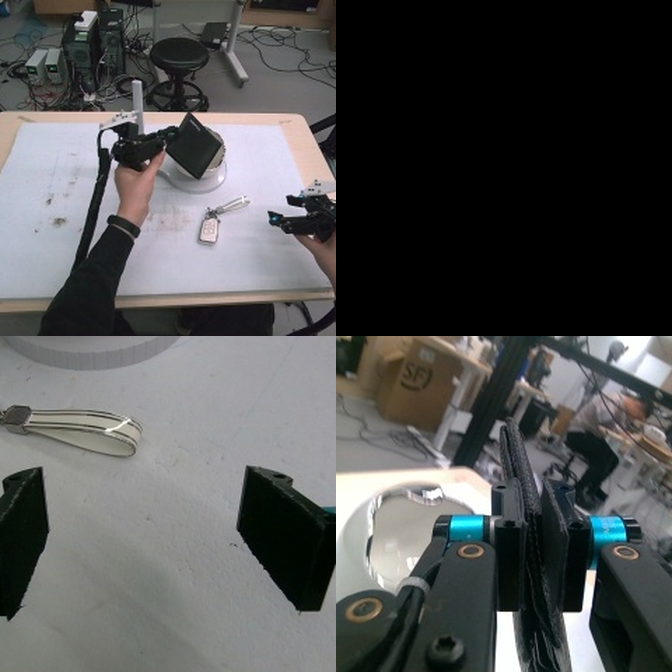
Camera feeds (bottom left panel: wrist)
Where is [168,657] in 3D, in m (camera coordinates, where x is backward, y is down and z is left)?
(-0.139, 0.069, 0.000)

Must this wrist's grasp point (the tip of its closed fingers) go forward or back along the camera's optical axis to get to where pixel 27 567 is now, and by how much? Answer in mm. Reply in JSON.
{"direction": "back", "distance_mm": 29}

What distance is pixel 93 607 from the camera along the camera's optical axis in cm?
14.3

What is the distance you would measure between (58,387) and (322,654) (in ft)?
0.720

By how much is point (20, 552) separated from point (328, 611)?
0.148m

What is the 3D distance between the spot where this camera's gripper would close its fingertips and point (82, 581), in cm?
5.9

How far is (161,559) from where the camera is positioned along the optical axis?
0.525 ft

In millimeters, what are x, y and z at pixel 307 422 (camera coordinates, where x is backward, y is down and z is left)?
(-221, -55, -92)

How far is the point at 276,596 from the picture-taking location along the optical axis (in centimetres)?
16.0

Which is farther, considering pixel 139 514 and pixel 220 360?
pixel 220 360

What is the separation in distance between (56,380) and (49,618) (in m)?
0.164

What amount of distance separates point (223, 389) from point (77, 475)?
0.405 feet

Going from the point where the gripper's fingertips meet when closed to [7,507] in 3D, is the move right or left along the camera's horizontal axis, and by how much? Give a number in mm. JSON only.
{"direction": "left", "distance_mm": 32}

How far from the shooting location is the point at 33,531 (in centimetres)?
8.9

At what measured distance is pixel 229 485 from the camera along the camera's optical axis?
18.8cm

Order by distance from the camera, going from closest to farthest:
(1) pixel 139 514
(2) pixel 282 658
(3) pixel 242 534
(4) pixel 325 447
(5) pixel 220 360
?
(3) pixel 242 534, (2) pixel 282 658, (1) pixel 139 514, (4) pixel 325 447, (5) pixel 220 360

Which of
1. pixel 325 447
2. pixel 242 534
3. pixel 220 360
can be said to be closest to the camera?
pixel 242 534

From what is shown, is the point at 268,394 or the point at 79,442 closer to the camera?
the point at 79,442

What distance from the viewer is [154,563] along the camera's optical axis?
158 millimetres

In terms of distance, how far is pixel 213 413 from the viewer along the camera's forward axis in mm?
214

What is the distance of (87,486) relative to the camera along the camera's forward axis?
0.174 meters

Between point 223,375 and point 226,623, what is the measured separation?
0.569 ft

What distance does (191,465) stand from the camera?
19.1 cm

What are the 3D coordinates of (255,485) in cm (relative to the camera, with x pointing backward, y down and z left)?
(-10.6, -0.6, -2.8)

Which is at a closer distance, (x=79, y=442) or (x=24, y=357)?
(x=79, y=442)

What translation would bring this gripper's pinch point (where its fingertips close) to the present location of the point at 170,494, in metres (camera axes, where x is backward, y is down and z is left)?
(-0.067, -0.012, -0.010)

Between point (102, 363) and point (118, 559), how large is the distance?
14.7cm
